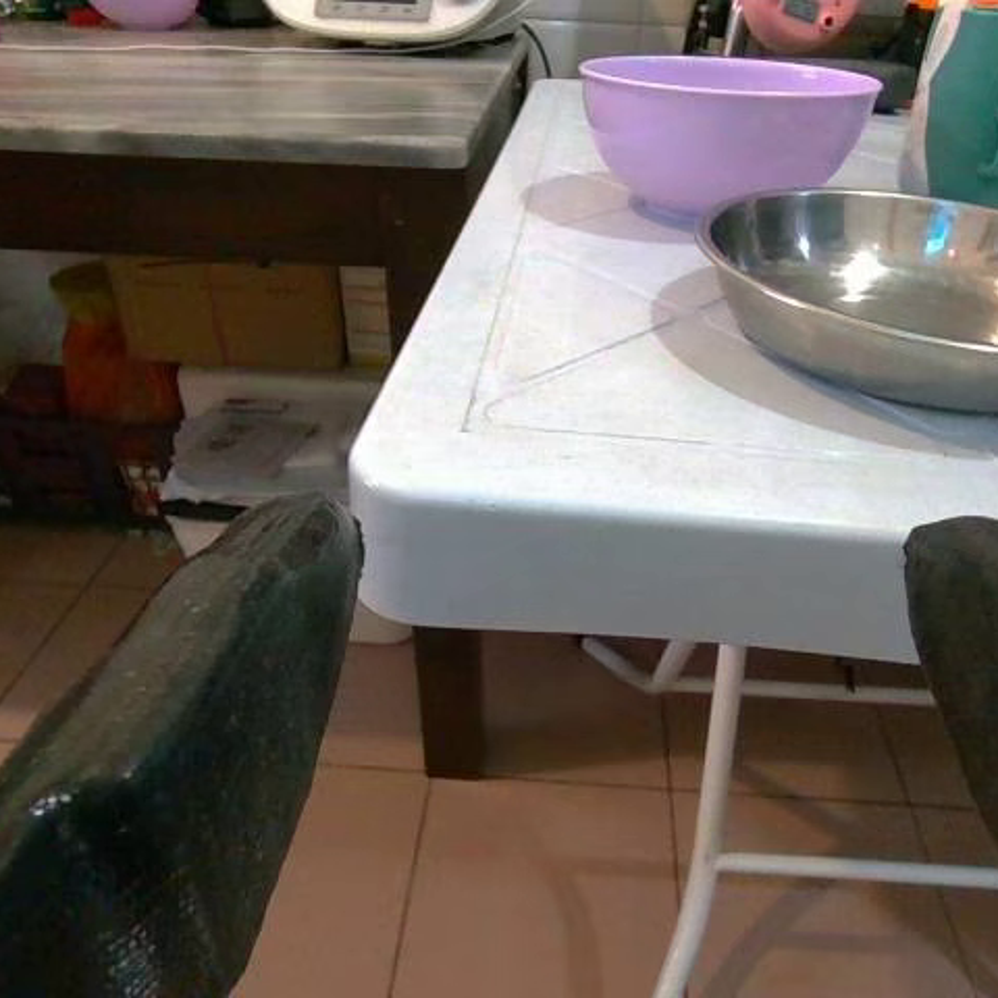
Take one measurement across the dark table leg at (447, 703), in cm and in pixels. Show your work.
Physical size ~ 6.6 cm
Opposite edges: (420, 704), (480, 702)
Size in pixels = sqrt((480 - 420)**2 + (704 - 702)**2) = 60 px
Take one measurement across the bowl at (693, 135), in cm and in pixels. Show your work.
Physical size ~ 12.4 cm
Opposite edges: (593, 135), (859, 135)
Size in pixels = 859 - 593 = 266 px
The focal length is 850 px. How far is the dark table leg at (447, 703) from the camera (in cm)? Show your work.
Distance = focal length * physical size / size in pixels = 850 * 6.6 / 60 = 93.5 cm
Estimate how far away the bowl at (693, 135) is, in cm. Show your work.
Distance = focal length * physical size / size in pixels = 850 * 12.4 / 266 = 39.6 cm
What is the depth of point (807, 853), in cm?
93.0
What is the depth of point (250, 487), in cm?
100.8
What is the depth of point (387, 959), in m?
0.815
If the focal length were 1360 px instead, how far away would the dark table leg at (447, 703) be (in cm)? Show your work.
Distance = focal length * physical size / size in pixels = 1360 * 6.6 / 60 = 149.6 cm
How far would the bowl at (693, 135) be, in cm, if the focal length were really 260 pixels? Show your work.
Distance = focal length * physical size / size in pixels = 260 * 12.4 / 266 = 12.1 cm
